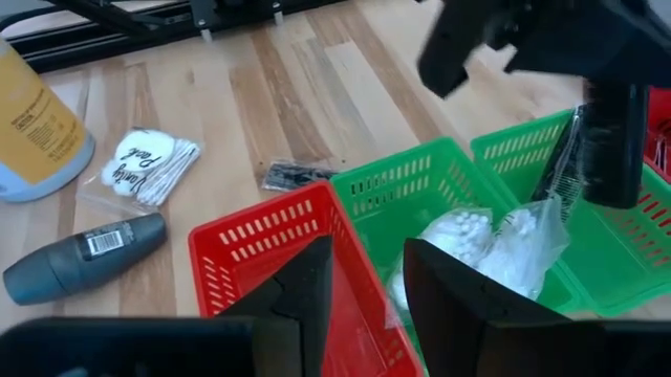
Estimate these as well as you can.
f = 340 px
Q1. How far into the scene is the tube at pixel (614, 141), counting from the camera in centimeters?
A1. Roughly 19 cm from the viewpoint.

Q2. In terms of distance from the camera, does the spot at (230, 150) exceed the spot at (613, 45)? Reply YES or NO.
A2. YES

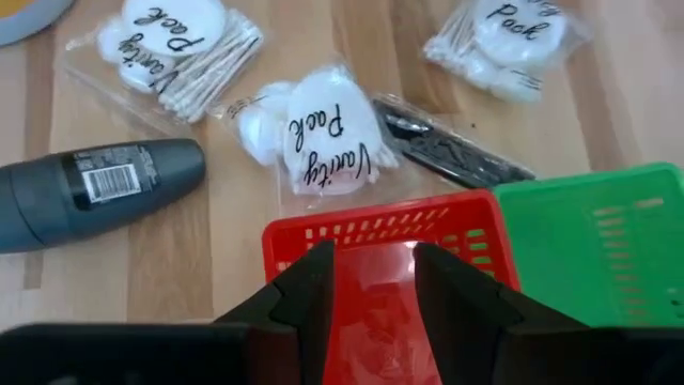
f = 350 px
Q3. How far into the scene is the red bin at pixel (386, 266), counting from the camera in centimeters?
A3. Roughly 21 cm from the viewpoint.

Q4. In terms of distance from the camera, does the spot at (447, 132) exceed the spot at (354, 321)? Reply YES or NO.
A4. YES

